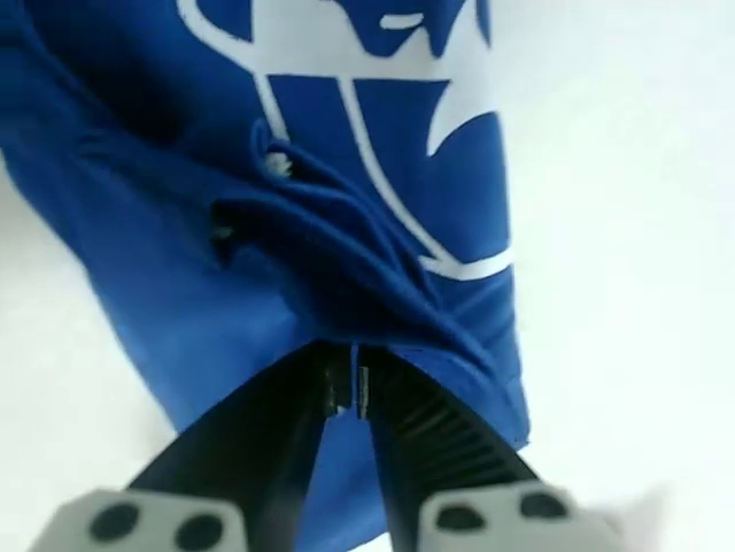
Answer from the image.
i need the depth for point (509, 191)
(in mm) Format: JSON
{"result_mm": 150}
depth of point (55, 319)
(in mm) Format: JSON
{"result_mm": 144}
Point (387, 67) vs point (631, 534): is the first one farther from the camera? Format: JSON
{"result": false}
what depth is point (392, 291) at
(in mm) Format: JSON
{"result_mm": 135}
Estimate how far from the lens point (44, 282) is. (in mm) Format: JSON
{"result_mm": 140}
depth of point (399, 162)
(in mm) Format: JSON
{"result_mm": 133}
